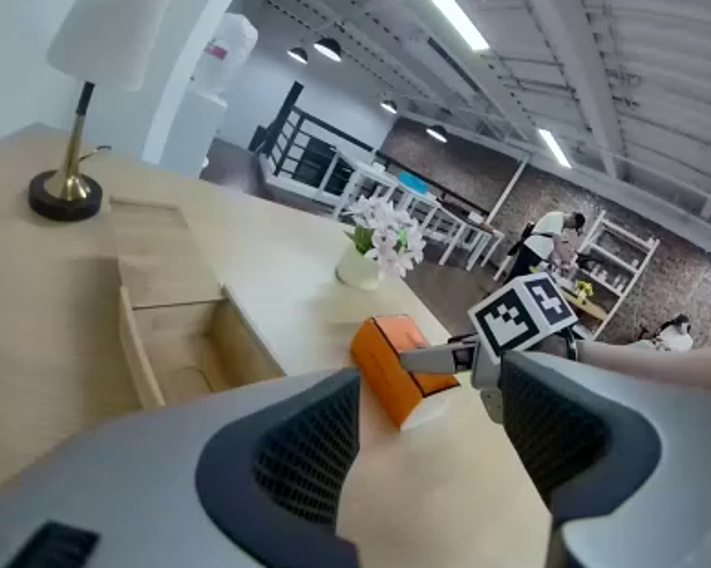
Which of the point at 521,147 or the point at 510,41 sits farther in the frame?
the point at 521,147

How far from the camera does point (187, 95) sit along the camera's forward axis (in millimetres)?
1166

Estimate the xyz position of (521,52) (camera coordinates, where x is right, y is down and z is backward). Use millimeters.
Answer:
(1661, -2476, -1913)

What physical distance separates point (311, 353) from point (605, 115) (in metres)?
3.538

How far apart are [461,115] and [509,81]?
1.086 m

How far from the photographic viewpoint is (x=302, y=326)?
46.2cm

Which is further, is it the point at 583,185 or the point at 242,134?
the point at 242,134

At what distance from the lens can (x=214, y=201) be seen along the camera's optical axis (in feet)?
2.108

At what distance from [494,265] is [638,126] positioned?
2875mm

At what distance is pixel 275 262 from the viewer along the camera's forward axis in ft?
1.885

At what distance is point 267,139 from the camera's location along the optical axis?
351.0cm

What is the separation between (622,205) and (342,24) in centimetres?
529.3

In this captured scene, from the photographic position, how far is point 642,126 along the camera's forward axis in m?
1.654

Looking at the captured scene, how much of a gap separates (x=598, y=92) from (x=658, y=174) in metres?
1.661

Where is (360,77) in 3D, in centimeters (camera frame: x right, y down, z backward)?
(-8.7, -352.5, -400.0)

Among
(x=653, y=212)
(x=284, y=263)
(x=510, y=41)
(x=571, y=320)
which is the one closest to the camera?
(x=571, y=320)

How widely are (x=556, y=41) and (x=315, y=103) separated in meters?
3.882

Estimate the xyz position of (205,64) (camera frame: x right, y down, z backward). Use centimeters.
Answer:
(-86.9, -107.8, -115.7)

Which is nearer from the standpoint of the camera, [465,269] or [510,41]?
[510,41]

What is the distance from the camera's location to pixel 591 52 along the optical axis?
4.010 feet

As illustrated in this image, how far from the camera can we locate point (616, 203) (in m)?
2.837

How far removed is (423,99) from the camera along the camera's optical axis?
12.294 ft

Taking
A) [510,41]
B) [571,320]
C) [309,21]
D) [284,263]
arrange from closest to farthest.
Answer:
[571,320], [284,263], [510,41], [309,21]
